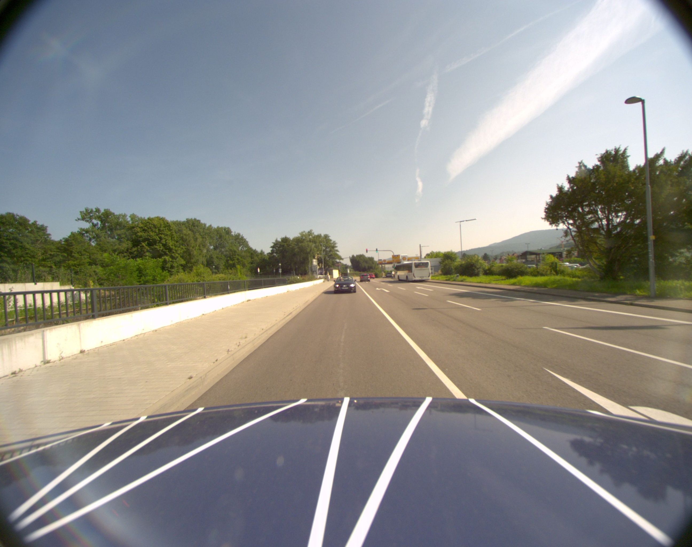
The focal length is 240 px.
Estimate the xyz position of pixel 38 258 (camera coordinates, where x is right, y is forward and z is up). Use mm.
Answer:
(-50247, 39499, 2882)

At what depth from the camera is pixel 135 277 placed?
56.5 ft

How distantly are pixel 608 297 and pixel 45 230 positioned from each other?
71390 mm

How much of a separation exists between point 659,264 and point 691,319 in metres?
8.25

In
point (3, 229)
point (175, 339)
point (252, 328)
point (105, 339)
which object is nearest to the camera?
point (105, 339)

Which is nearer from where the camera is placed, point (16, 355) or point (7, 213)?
point (16, 355)

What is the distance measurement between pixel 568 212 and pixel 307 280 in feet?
91.2

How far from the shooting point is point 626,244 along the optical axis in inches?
534

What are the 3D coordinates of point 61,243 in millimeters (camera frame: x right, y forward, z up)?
(-57479, 48802, 6472)

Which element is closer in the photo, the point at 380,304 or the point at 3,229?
the point at 380,304

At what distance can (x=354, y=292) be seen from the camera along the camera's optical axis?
19.9 meters

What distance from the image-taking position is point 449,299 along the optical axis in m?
14.0

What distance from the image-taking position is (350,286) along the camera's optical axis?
18679mm

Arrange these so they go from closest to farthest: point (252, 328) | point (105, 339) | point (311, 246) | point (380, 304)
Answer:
point (105, 339) → point (252, 328) → point (380, 304) → point (311, 246)

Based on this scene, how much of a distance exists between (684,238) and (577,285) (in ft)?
14.4

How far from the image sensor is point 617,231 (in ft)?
41.1

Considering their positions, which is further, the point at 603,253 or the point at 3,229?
the point at 3,229

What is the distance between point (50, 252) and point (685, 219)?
80.4m

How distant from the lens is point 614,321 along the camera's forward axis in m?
7.32

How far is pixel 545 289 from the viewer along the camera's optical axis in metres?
15.4

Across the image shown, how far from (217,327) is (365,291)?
1411cm

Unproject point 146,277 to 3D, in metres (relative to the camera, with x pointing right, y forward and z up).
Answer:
(-15.80, 19.15, -0.11)

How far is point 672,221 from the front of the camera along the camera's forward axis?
11836 millimetres
